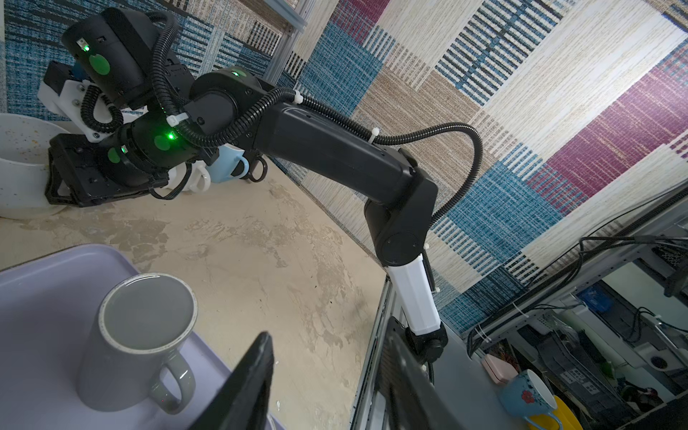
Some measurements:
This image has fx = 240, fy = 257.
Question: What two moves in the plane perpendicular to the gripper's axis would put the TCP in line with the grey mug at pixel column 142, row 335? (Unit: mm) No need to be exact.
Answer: left by 159 mm, down by 96 mm

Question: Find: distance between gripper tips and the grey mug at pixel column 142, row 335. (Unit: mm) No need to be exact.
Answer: roughly 201 mm

